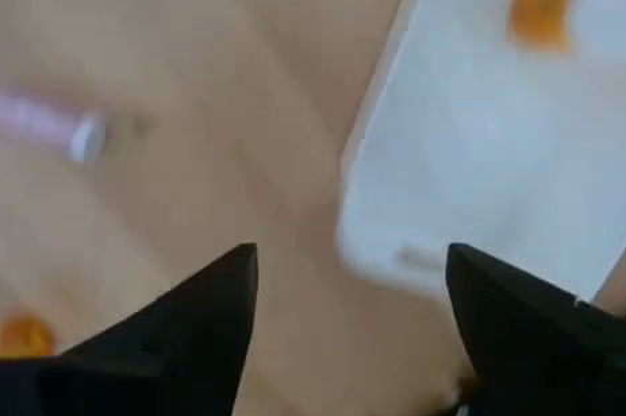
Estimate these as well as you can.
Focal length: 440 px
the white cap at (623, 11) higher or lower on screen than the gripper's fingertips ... Higher.
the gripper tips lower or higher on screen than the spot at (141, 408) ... Higher.
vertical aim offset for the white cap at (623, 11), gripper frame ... Up: 6.1 cm.
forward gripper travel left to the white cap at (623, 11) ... 10.2 cm.
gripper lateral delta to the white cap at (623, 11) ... Right: 11.6 cm.
